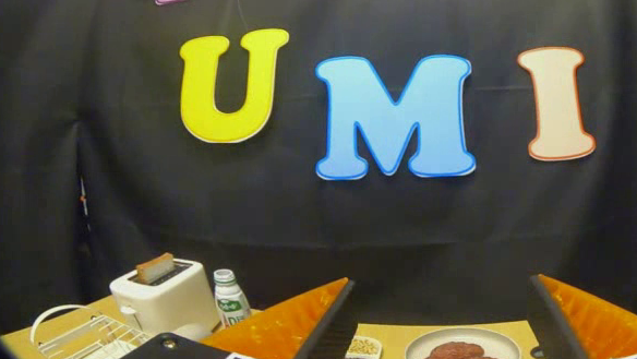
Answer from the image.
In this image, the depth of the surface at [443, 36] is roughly 72 centimetres.
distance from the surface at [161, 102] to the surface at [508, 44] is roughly 92 centimetres
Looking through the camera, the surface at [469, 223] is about 73 centimetres away.
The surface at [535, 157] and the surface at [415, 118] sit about 29 centimetres from each other.
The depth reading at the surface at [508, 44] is 68 centimetres.
